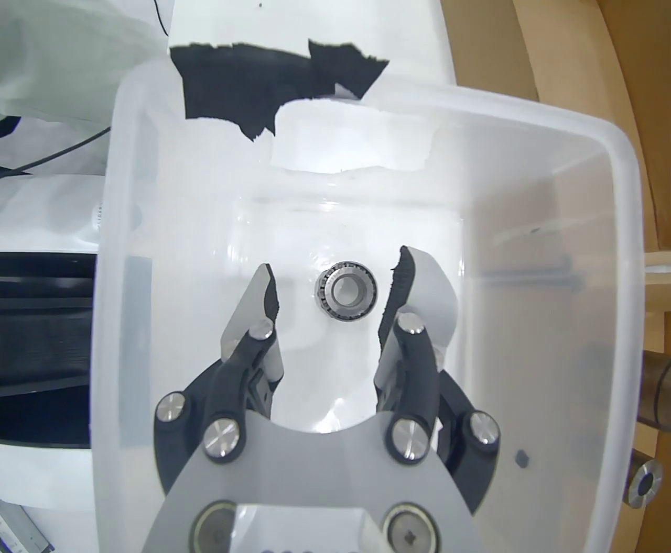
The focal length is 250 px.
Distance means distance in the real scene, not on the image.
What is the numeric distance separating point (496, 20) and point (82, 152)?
505mm

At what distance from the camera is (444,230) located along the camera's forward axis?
18.1 centimetres

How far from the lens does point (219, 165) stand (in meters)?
0.136

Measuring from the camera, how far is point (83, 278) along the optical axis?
0.453 meters

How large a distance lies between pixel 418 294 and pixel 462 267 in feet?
0.357

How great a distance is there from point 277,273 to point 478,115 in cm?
13.6

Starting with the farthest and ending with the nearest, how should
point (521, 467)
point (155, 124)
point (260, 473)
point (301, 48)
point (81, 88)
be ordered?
point (81, 88), point (301, 48), point (521, 467), point (155, 124), point (260, 473)

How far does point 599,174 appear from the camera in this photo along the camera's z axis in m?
0.099

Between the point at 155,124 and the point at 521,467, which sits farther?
the point at 521,467

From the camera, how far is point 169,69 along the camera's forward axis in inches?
2.94

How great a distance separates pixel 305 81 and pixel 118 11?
1.275 ft

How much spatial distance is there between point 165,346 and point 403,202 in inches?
7.34

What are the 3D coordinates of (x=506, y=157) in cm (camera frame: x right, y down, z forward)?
(8.9, -5.5, 12.1)

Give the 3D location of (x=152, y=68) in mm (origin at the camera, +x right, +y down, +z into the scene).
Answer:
(-57, -63, 74)

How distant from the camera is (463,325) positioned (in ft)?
0.584

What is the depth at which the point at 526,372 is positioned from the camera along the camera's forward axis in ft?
0.440

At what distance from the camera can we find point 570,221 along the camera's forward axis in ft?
0.369

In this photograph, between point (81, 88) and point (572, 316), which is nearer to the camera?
point (572, 316)

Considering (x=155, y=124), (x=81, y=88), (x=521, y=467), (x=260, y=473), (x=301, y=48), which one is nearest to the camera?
(x=260, y=473)

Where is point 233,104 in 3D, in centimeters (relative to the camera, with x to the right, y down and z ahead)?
(-3.5, -5.9, 8.8)

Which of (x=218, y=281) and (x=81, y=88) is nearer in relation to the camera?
(x=218, y=281)

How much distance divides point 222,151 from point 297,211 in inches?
2.51

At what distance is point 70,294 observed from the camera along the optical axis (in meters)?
0.439
